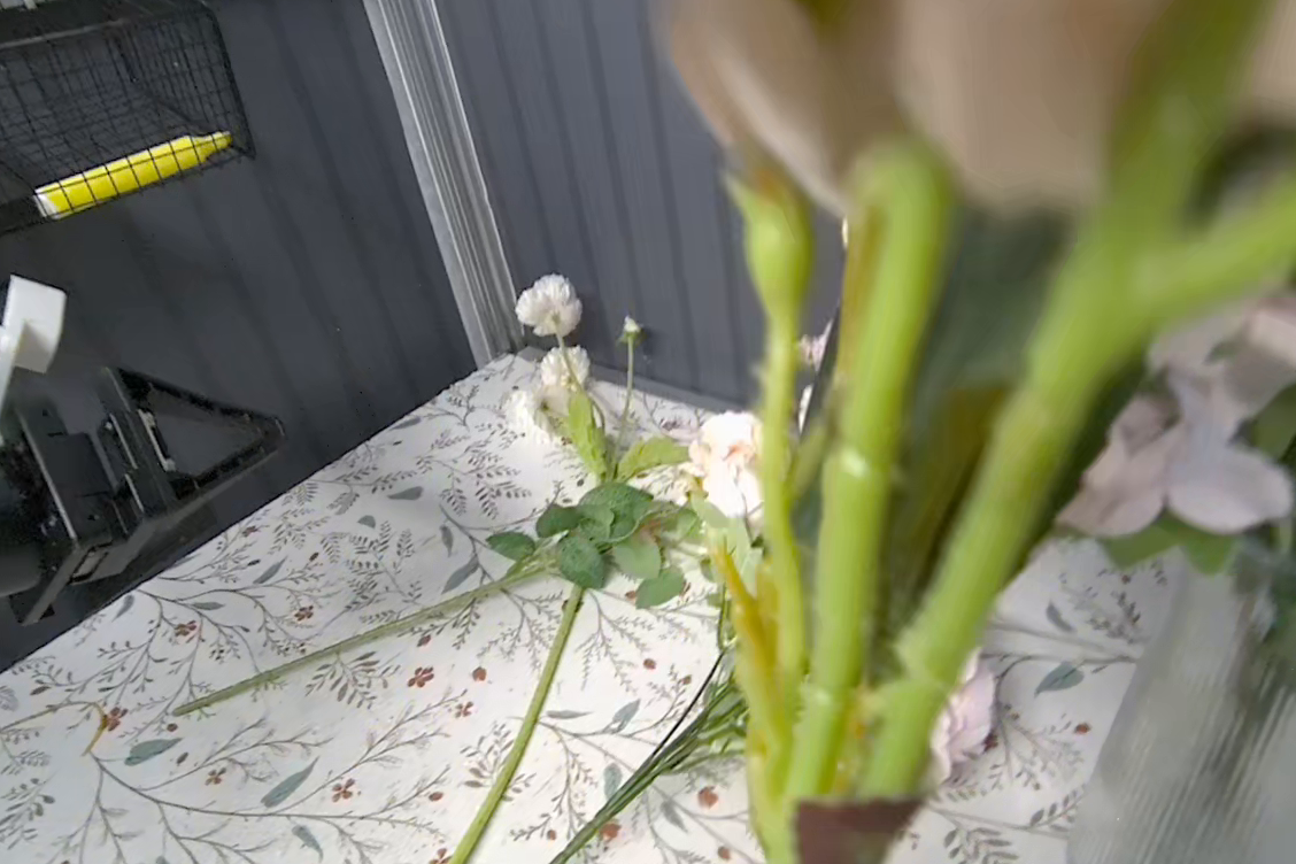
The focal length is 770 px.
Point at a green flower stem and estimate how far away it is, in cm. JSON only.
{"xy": [527, 568], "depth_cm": 54.4}
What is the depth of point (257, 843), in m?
0.421
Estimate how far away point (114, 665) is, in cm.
54.7
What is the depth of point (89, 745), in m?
0.493
